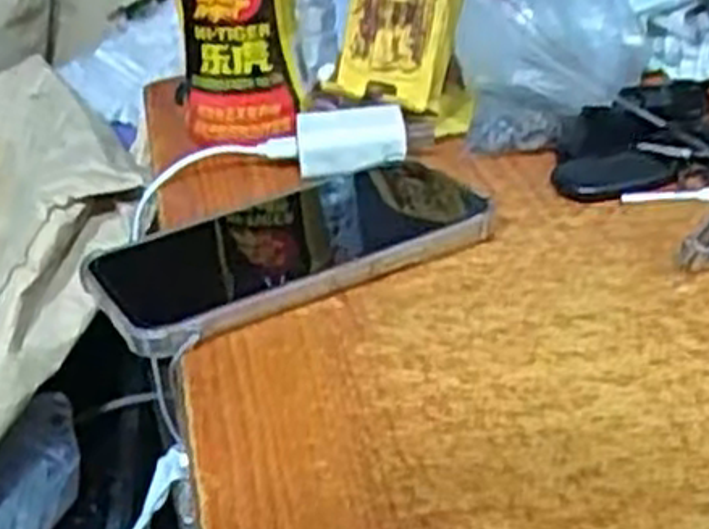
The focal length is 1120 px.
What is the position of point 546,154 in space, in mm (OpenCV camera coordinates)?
(93, -53, 545)

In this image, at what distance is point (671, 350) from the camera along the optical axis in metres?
0.399

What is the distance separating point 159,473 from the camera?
0.642m

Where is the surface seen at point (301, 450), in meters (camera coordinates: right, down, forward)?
(-0.018, 0.062, 0.368)

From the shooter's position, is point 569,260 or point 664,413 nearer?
point 664,413

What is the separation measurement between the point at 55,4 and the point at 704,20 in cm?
101.1

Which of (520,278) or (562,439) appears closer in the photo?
(562,439)

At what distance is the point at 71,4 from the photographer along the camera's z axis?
1.418m

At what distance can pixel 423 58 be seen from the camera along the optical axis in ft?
1.894

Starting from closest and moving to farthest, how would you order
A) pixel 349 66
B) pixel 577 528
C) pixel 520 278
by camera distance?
pixel 577 528
pixel 520 278
pixel 349 66

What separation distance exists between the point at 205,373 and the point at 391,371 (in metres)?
0.070

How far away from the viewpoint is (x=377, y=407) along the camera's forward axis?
1.258 feet

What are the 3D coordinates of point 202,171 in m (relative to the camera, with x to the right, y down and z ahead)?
(-0.079, -0.049, 0.583)

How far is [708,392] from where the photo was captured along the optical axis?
377mm

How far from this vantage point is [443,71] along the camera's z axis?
579 mm

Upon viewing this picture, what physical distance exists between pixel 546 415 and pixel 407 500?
2.44 inches

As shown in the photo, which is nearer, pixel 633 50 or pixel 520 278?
pixel 520 278

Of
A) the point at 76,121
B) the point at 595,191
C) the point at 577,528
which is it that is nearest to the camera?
the point at 577,528

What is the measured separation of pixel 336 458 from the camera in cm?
36.2

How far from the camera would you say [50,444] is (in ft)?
2.685

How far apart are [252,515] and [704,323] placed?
0.599 feet

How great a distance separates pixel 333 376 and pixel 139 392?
20.84 inches

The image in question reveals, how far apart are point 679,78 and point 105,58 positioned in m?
0.568
